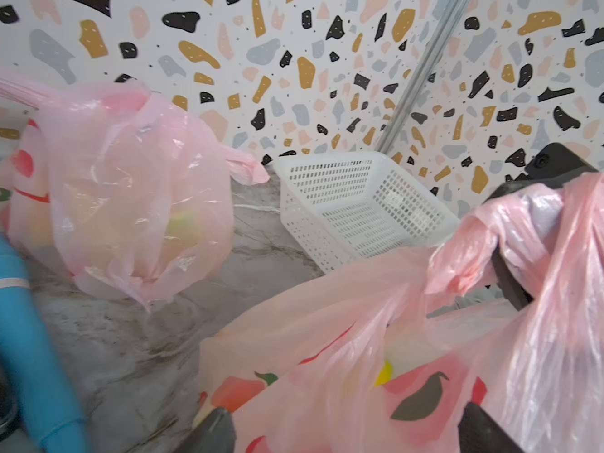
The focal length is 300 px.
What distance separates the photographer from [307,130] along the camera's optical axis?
730 mm

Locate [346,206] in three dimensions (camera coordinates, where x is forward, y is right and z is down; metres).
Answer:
(0.674, 0.104, -0.040)

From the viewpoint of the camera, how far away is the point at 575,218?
91mm

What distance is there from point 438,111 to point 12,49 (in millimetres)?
775

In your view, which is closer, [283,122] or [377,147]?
[283,122]

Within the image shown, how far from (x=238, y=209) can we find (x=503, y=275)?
1.574 feet

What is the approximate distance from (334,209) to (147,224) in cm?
40.9

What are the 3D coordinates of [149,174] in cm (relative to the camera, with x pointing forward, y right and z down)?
(31.0, -13.7, -4.4)

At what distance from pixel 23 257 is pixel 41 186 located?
0.105 metres

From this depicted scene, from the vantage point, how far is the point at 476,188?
27.88 inches

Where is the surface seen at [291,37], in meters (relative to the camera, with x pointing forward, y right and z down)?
(0.571, -0.012, -0.312)

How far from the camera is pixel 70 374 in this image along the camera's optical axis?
30.5 cm

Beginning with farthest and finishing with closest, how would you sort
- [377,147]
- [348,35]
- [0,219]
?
[377,147], [348,35], [0,219]

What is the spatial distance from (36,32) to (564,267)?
1.798 feet

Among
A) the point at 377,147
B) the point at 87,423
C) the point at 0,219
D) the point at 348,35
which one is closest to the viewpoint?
the point at 87,423

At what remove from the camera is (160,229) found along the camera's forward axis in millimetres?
303

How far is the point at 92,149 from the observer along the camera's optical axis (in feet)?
0.937

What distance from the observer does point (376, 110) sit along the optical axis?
806 mm

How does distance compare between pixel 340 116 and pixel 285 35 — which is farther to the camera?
pixel 340 116

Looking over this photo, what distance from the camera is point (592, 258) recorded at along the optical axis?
90mm

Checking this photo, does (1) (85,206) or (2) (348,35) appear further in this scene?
(2) (348,35)

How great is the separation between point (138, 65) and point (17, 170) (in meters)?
0.243

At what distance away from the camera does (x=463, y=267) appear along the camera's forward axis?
4.05 inches
